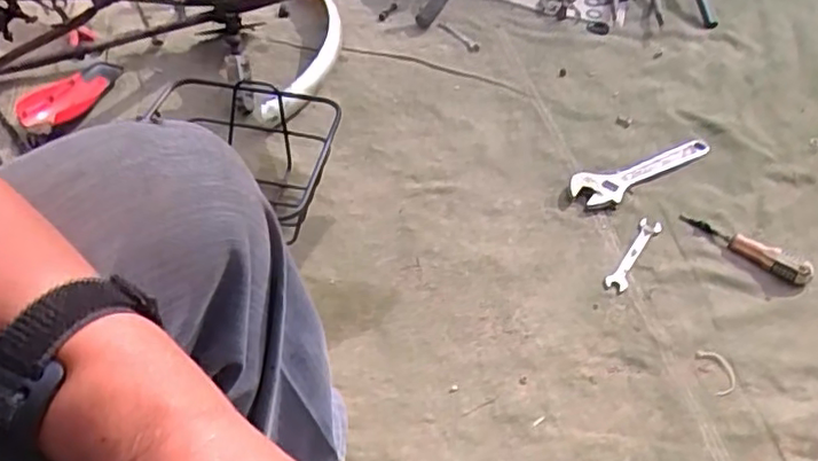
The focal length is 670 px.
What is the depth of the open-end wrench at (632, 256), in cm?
93.7
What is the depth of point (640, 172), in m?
1.018
